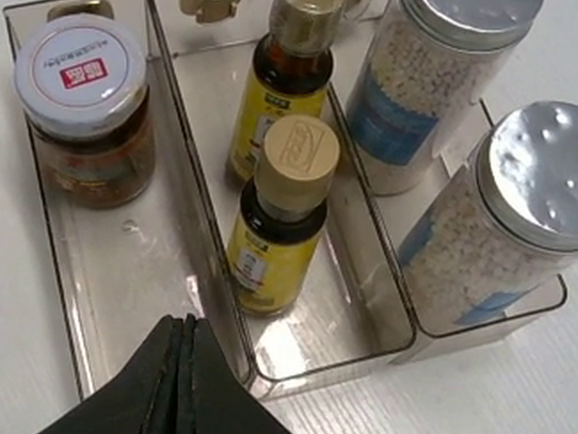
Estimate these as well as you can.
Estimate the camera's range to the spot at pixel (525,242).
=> 263 mm
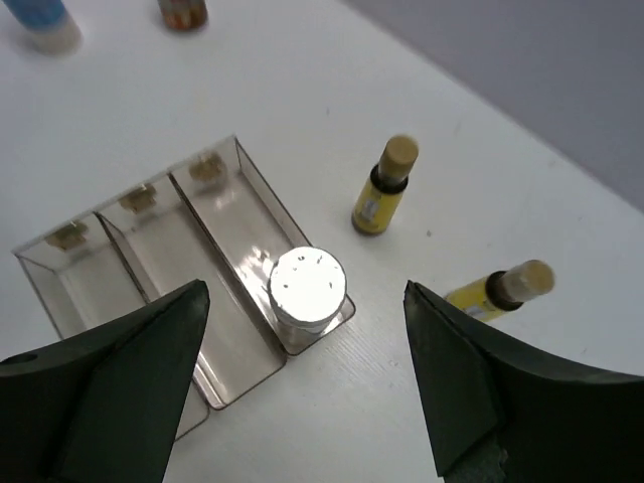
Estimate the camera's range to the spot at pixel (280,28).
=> 560 mm
